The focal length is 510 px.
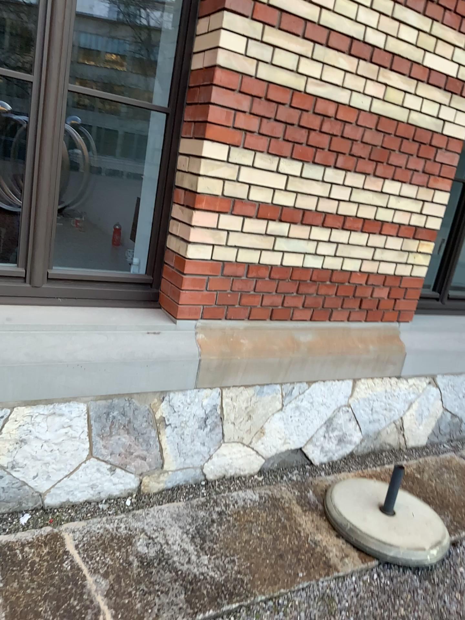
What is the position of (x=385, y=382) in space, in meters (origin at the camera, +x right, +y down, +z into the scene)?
(0.90, 0.47, 3.03)

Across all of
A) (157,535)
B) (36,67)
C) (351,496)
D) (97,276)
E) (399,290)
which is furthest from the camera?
(399,290)

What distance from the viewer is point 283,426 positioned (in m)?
2.70

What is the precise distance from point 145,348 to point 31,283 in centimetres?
55

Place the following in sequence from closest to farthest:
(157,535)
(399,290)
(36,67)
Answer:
(36,67), (157,535), (399,290)

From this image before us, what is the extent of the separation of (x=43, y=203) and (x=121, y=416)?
0.96 metres

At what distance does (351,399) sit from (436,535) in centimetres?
80

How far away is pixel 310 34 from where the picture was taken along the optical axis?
222 centimetres

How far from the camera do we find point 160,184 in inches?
94.3

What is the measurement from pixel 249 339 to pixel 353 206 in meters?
0.86

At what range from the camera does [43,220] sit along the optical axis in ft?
6.97

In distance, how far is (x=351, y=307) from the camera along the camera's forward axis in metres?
2.81

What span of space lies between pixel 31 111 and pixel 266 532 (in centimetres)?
204

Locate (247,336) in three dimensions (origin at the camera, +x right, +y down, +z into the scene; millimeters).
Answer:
(75, 163, 2500)

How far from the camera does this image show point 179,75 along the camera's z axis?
2227 millimetres

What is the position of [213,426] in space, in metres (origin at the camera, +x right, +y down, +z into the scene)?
(-0.09, 0.60, 2.49)

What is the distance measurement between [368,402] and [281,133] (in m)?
1.63

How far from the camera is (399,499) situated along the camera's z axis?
101 inches

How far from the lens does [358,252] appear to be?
8.93 ft

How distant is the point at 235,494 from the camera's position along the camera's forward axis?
8.36ft

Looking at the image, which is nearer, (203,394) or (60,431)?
(60,431)

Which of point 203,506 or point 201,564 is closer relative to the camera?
point 201,564

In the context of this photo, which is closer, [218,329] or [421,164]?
[218,329]
